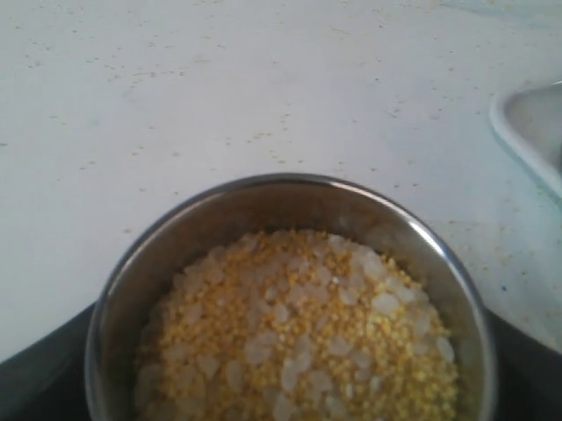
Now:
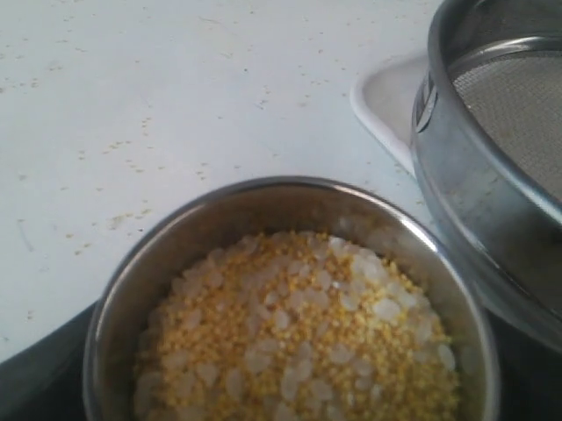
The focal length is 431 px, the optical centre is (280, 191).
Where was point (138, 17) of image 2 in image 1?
[271, 21]
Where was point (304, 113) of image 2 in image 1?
[437, 126]
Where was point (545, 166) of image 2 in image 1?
out of view
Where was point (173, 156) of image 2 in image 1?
[309, 151]
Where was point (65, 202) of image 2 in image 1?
[211, 180]
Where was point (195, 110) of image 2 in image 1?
[328, 112]
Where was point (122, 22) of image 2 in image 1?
[257, 25]
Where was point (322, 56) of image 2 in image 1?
[454, 74]
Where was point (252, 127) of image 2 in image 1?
[385, 133]
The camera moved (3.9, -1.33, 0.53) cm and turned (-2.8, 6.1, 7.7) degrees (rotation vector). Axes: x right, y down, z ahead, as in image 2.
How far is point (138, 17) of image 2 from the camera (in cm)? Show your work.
In image 1: (271, 21)
Lens distortion: small
Corrected for the turn = (271, 21) rotated by (2.8, -6.1, -7.7) degrees = (199, 0)
Parallax in x = 199 - 138 = 61 px
Pixels from centre = 199 - 280 = -81 px
Depth = (focal length · move right - pixels from centre · move ahead) / parallax = (431 · 3.9 - (-81) · 0.53) / 61 = (1680.9 - (-42.93)) / 61 = 1723.83 / 61 = 28.3 cm
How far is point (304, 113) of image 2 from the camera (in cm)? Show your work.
In image 1: (437, 126)
Lens distortion: small
Corrected for the turn = (437, 126) rotated by (2.8, -6.1, -7.7) degrees = (377, 90)
Parallax in x = 377 - 304 = 73 px
Pixels from centre = 377 - 280 = 97 px
Depth = (focal length · move right - pixels from centre · move ahead) / parallax = (431 · 3.9 - 97 · 0.53) / 73 = (1680.9 - 51.41) / 73 = 1629.49 / 73 = 22.3 cm
